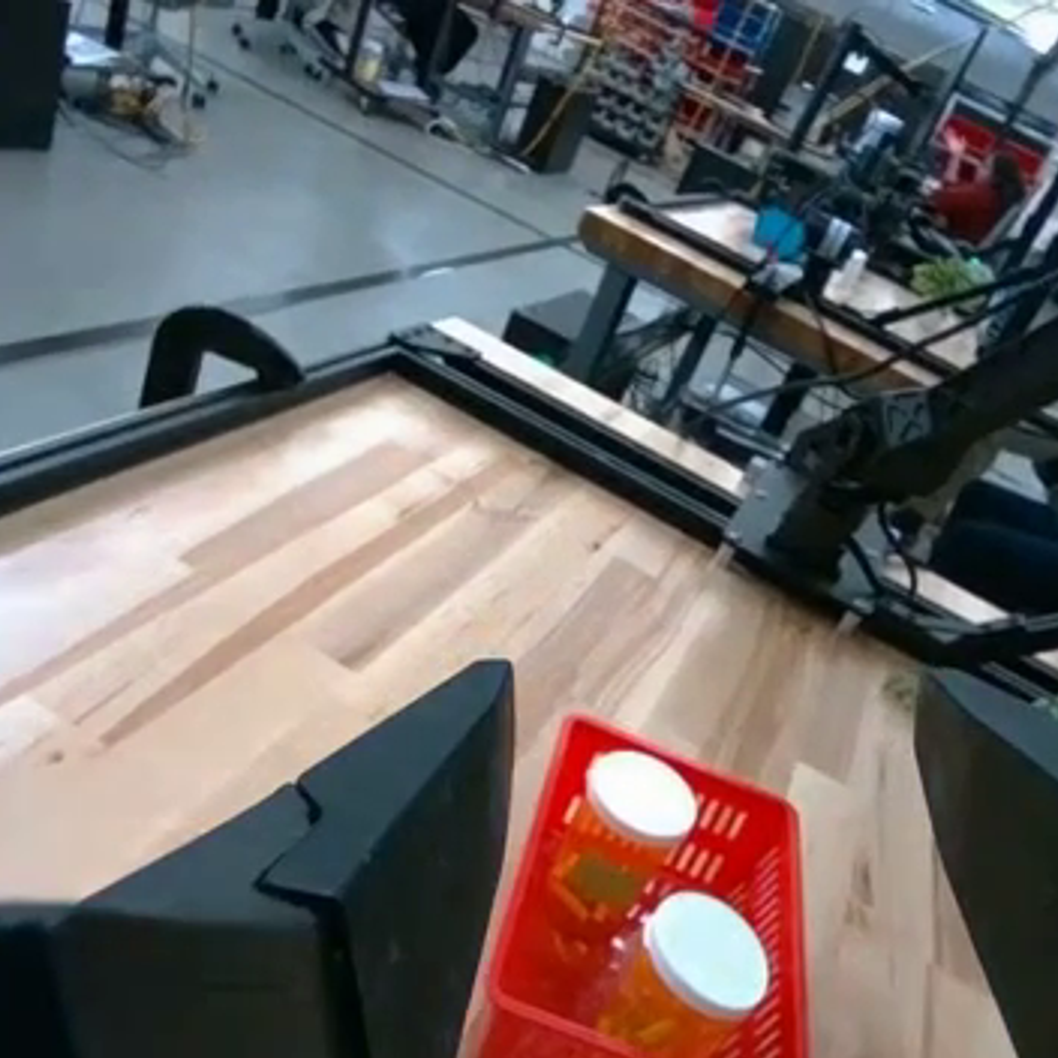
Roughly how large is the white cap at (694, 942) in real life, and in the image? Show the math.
Physical size: about 4.5 cm
Opposite edges: (658, 906), (758, 1006)
Apparent size = sqrt((758 - 658)^2 + (1006 - 906)^2) = 141 px
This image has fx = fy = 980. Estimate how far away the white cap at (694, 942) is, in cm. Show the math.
Depth = focal length * physical size / apparent size = 980 * 4.5 / 141 = 31.3 cm
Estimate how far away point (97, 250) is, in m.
2.841
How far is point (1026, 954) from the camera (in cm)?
8.3
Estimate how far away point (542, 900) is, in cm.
39.3
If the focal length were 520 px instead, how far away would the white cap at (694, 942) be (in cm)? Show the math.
Depth = focal length * physical size / apparent size = 520 * 4.5 / 141 = 16.6 cm
